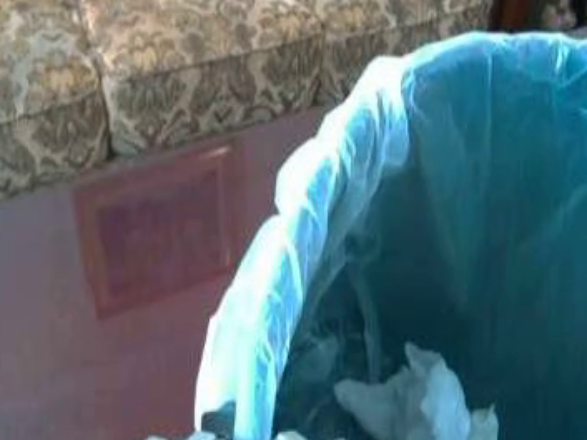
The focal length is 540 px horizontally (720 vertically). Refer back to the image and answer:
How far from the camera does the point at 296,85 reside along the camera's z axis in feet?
4.552

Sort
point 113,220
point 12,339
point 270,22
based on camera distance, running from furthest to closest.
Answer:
point 270,22 → point 113,220 → point 12,339

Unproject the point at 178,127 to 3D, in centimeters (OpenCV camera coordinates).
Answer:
(-27.5, -16.9, 128.1)

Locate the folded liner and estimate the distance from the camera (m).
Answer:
(250, 322), 0.204 m

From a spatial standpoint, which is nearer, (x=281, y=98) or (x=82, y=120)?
(x=82, y=120)

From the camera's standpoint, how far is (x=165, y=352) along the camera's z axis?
25.27 inches

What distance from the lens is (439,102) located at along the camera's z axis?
0.280m

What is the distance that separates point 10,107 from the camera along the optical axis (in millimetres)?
1102

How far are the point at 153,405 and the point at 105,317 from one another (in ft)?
0.431

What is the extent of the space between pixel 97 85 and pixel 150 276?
0.605 m

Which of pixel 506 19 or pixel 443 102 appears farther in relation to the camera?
pixel 506 19

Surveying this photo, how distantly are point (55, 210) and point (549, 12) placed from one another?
156.4cm

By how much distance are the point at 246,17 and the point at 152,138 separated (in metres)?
0.326

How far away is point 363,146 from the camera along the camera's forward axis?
25.4 cm

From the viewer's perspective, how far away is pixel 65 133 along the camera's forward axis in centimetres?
116.7

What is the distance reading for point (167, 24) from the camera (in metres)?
1.292

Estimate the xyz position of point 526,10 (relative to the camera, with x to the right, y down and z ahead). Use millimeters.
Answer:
(669, -458, 1713)

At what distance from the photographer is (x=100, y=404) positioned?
1.932ft
